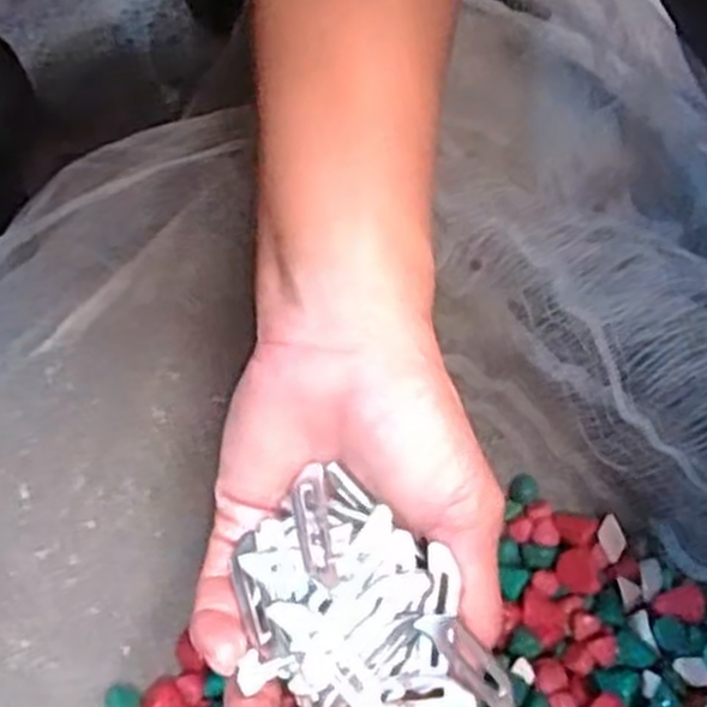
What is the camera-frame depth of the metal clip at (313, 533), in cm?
26.4
